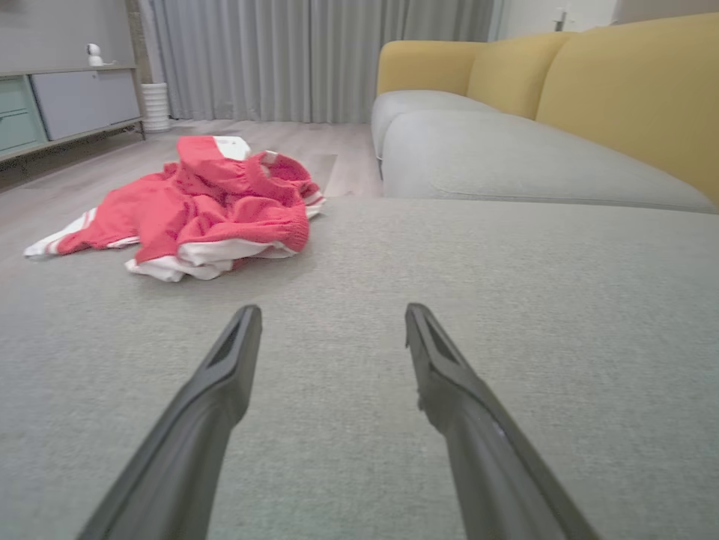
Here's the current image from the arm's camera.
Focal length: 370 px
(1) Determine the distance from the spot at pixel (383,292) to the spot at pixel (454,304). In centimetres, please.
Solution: approx. 5.1 cm
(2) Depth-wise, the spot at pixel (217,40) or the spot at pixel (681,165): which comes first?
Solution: the spot at pixel (681,165)
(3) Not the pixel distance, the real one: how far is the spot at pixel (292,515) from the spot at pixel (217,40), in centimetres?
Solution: approx. 407.2 cm
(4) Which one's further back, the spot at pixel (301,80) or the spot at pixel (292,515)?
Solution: the spot at pixel (301,80)
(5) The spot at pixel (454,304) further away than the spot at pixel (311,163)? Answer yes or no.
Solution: no
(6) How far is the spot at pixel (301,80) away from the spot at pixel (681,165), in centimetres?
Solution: approx. 331.4 cm
